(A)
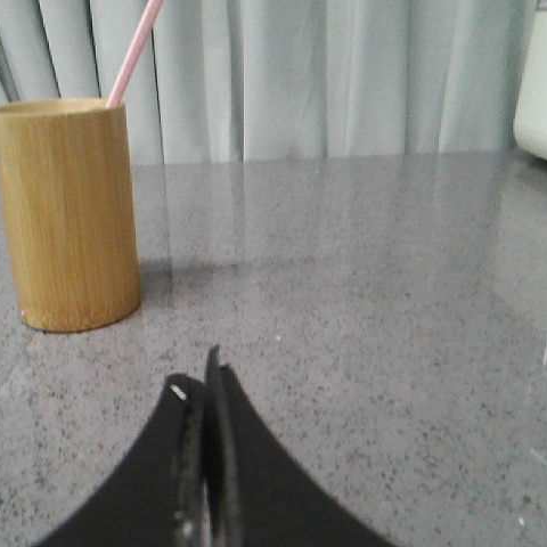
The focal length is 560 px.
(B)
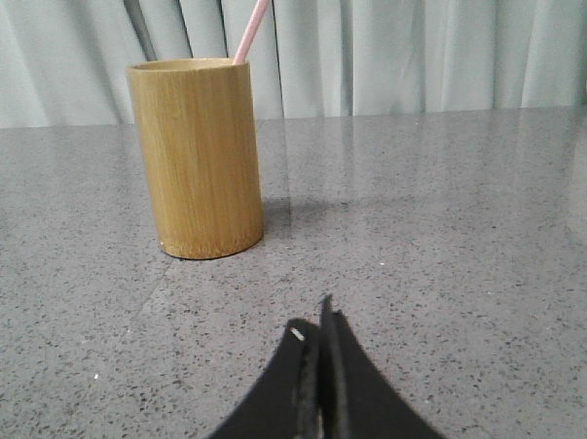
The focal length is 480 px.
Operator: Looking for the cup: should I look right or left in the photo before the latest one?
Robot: Left
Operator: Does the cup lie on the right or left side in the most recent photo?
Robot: Left
